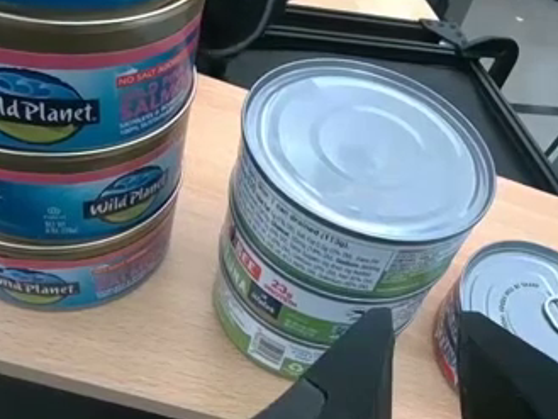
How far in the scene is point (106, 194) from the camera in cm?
18.0

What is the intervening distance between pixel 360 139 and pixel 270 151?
3.3 cm

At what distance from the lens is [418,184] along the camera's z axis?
0.554 feet

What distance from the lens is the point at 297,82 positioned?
189 mm

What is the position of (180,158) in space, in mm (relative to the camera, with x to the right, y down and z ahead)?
(-34, -18, 205)

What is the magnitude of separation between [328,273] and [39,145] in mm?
86

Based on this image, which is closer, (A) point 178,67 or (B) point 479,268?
(A) point 178,67

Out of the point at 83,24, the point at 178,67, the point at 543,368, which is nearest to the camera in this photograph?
the point at 543,368

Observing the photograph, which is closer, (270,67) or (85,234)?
(85,234)

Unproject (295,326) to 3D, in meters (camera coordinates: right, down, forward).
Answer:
(0.006, 0.040, 0.188)

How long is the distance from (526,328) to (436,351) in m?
0.041

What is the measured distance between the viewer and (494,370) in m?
0.076

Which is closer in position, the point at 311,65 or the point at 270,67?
the point at 311,65

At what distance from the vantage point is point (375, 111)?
0.624 ft

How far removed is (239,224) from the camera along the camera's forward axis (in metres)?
0.183

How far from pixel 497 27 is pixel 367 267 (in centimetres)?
311.4

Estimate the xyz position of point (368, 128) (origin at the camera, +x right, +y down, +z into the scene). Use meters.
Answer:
(0.031, -0.027, 0.184)

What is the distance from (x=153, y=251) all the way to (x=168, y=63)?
0.289ft

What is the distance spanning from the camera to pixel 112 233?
19.6cm

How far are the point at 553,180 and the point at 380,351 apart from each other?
0.565 meters

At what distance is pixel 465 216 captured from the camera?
0.531 ft

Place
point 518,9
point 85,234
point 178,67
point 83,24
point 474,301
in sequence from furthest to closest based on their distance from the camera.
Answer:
point 518,9 → point 474,301 → point 85,234 → point 178,67 → point 83,24

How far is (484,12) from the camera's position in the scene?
2.954 meters
